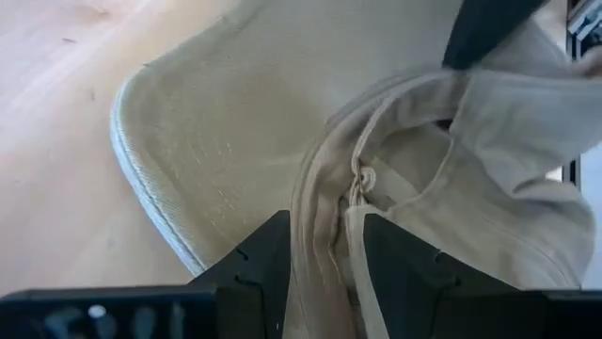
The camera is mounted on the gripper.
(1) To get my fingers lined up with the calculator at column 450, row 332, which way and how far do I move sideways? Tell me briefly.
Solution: I can't see the calculator here.
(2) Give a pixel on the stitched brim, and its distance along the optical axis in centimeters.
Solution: column 150, row 188, 11.2 cm
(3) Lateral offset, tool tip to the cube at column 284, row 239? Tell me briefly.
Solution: I can't tell, because I don't see any cube.
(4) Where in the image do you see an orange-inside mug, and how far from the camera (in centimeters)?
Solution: I don't see any orange-inside mug in this image.
